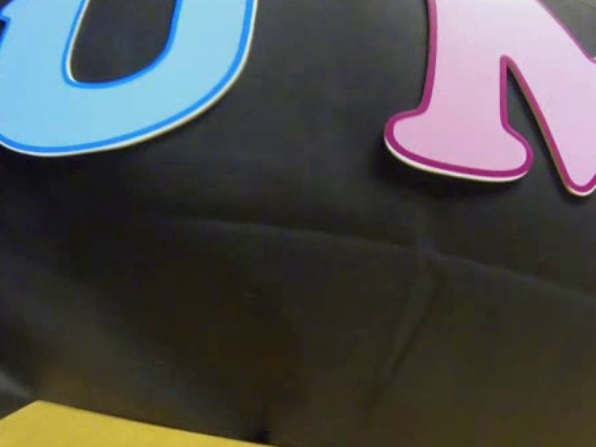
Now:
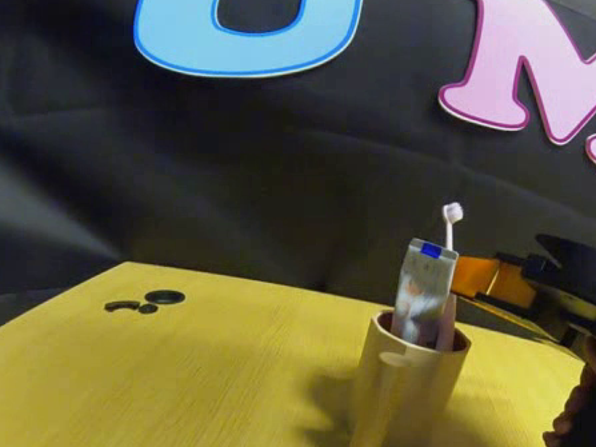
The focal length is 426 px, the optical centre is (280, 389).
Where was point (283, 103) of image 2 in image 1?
[164, 184]
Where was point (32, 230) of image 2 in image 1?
out of view
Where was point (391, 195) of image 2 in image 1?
[333, 308]
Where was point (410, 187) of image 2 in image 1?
[355, 296]
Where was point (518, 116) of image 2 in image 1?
[515, 155]
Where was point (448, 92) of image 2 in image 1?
[400, 128]
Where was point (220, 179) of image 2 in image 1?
[105, 300]
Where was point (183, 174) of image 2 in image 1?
[63, 295]
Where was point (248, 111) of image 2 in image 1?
[123, 201]
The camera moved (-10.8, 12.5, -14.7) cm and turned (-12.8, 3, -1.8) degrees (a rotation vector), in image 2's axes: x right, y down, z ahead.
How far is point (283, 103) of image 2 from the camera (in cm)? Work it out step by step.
Same point in image 1: (164, 184)
Lens distortion: too large to triangulate
Depth ≈ 40.2 cm
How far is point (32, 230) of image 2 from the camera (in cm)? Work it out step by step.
Same point in image 1: out of view, so can't triangulate
Depth ≈ 52.3 cm
